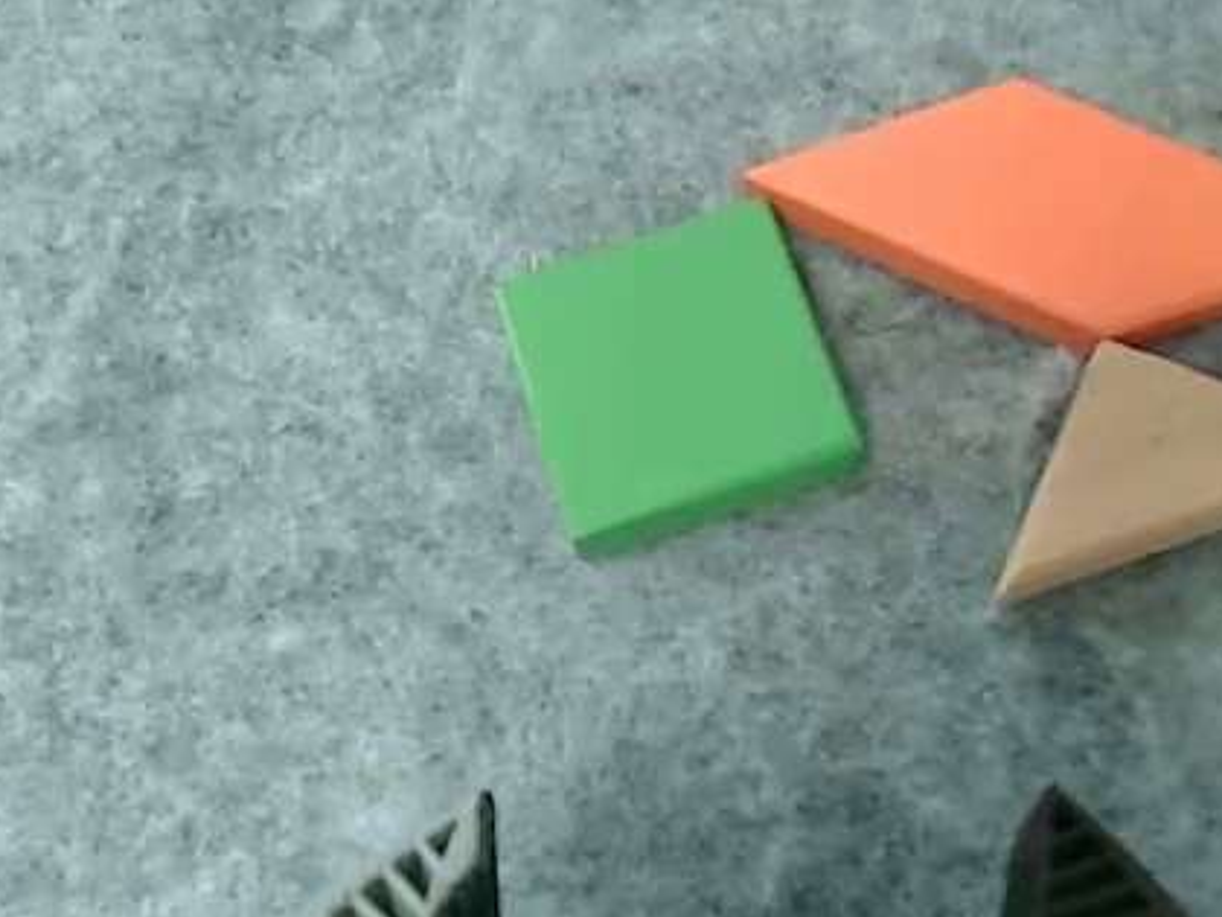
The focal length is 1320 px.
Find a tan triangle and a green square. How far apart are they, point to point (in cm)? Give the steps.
Tan triangle: at (1173, 475), depth ≈ 13.7 cm
Green square: at (679, 368), depth ≈ 14.3 cm
Difference in the image plane ≈ 5.2 cm
Depth difference = 14.3 - 13.7 = 0.6 cm
Total distance = √(difference in the image plane² + depth difference²) = √(5.2² + 0.6²) = 5.2 cm
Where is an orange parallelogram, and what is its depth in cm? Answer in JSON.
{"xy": [1072, 211], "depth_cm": 14.7}
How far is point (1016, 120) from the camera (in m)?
0.151
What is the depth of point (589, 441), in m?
0.143
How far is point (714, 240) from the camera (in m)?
0.147
